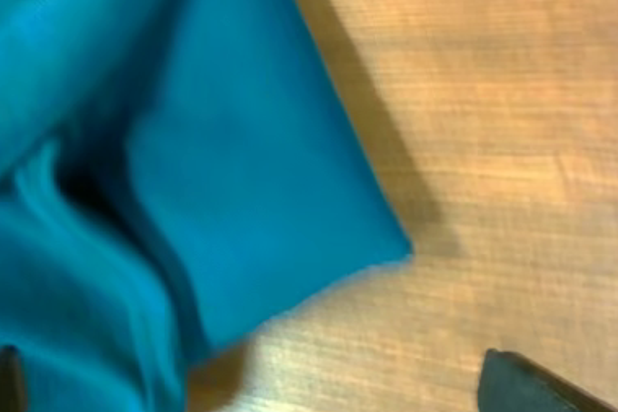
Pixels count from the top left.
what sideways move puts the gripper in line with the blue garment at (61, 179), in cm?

8.1 to the left

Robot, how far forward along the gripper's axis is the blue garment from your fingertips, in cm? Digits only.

11.8

